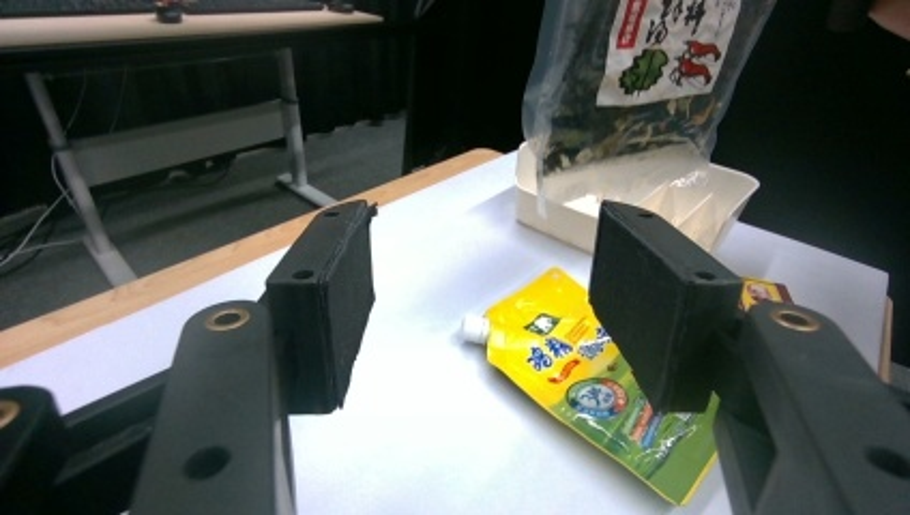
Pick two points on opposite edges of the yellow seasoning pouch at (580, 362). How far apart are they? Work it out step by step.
True size ≈ 20.4 cm
Edge pixels: (505, 299), (709, 469)
Apparent size = √((709 - 505)² + (469 - 299)²) = 266 px
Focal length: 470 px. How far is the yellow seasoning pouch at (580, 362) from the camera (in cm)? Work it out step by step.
Distance = focal length × true size / apparent size = 470 × 20.4 / 266 = 36.0 cm
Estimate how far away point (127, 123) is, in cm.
180.1
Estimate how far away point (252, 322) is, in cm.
7.3
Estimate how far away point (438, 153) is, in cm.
165.1
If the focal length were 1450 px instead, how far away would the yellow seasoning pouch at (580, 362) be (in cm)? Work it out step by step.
Distance = focal length × true size / apparent size = 1450 × 20.4 / 266 = 111.2 cm
